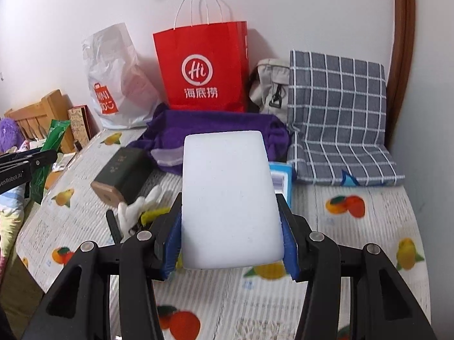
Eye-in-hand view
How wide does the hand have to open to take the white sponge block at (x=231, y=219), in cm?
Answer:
4.8
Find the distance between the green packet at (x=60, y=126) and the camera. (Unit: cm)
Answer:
19.3
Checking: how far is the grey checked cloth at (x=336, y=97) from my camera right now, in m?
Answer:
0.401
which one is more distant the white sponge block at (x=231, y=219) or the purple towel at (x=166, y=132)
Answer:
purple towel
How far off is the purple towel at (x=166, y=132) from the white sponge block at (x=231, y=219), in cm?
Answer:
49.2
